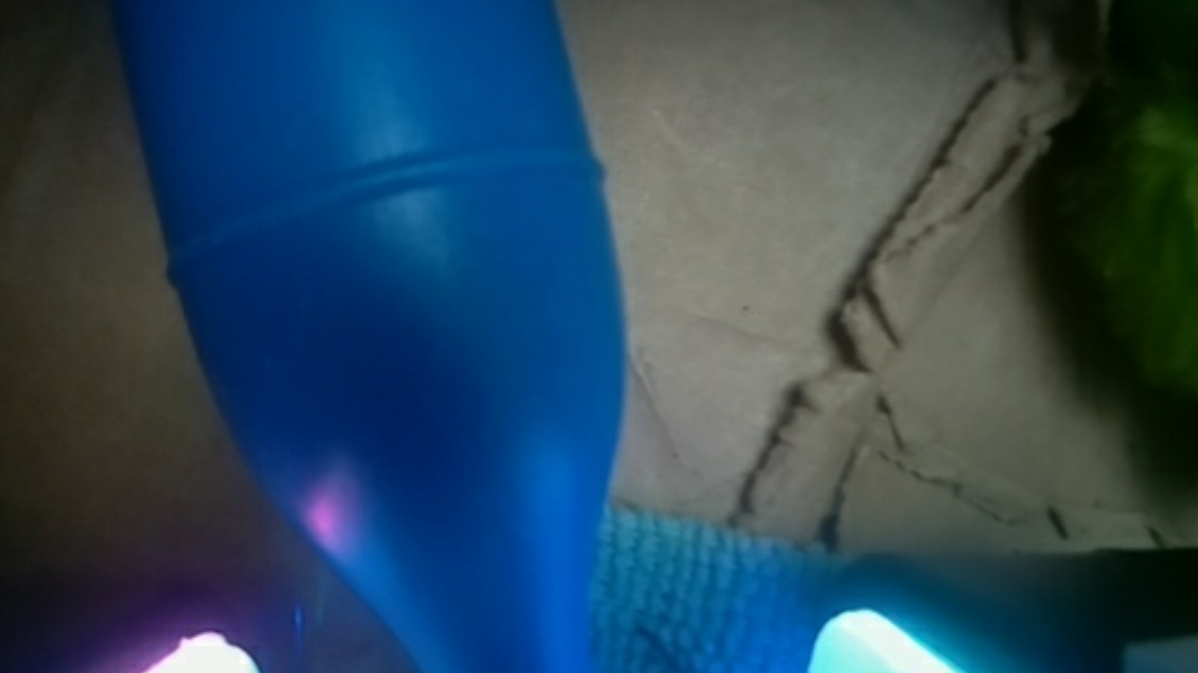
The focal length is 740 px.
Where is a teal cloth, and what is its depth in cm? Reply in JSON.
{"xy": [707, 611], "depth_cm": 6.9}
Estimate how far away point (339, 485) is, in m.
0.050
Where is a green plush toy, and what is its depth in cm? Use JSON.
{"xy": [1160, 162], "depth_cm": 6.0}
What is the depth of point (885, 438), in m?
0.077
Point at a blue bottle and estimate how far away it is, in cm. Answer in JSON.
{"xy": [369, 144], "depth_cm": 4.7}
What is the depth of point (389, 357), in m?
0.048
